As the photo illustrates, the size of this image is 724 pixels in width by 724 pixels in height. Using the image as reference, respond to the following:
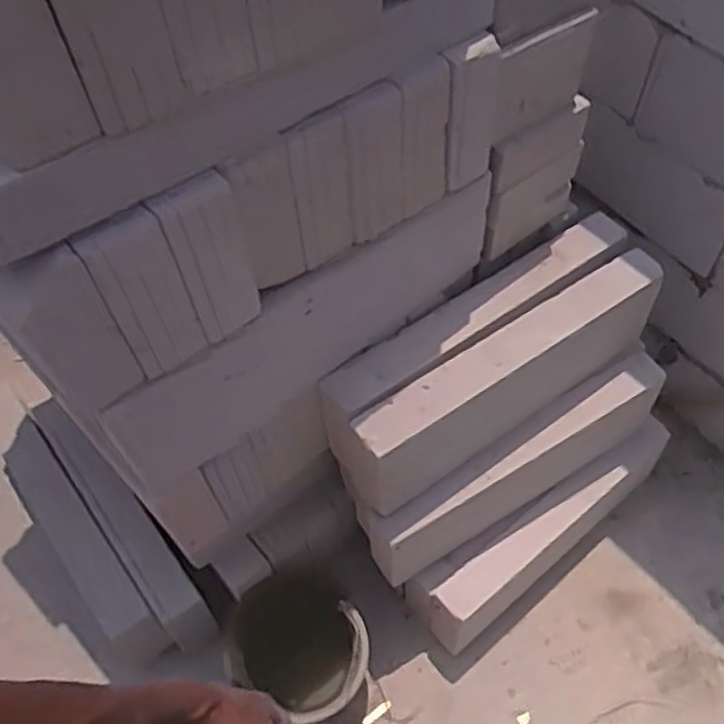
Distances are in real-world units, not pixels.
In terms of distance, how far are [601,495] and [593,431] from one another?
0.145 m

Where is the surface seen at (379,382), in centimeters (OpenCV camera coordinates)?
(3.3, 3.1, 106.0)

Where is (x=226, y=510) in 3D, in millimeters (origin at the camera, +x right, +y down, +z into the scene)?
(-183, 215, 1109)

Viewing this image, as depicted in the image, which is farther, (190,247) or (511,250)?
(511,250)

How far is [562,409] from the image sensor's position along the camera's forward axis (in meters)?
1.278

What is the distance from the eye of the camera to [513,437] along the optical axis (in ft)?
4.025

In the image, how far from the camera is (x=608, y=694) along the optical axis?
4.351 feet

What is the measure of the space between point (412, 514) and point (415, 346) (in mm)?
269

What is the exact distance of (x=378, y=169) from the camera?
890 mm

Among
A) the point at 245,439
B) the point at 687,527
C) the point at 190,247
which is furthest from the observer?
the point at 687,527

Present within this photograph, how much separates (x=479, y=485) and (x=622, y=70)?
2.394ft

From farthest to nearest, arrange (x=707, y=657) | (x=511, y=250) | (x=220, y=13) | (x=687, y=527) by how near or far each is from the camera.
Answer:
(x=687, y=527), (x=707, y=657), (x=511, y=250), (x=220, y=13)

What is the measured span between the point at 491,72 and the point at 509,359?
39.7 cm

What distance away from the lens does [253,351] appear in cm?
92.5

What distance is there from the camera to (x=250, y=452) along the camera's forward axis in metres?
1.055

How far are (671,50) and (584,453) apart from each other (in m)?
0.704

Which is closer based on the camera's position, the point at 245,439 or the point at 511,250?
the point at 245,439

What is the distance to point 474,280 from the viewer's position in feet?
3.827

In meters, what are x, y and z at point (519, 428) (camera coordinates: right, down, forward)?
(0.275, 0.116, 1.240)

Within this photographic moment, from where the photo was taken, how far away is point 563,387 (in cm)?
125.2

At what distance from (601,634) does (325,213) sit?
3.291 feet

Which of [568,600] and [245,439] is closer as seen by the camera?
[245,439]

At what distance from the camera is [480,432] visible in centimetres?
114.6
